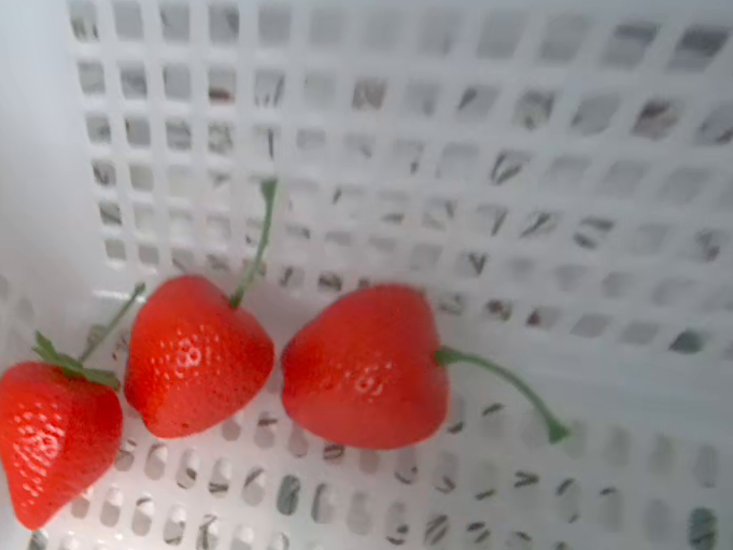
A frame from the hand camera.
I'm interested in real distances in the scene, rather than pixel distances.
distance from point column 450, row 194 to point column 300, row 137: 3.5 cm.
farther item, point column 211, row 57 vs point column 450, row 194: Point column 450, row 194.
depth reading for point column 619, row 143: 17.0 cm.
depth of point column 416, row 455: 21.6 cm.
point column 596, row 198 depth value: 18.2 cm.
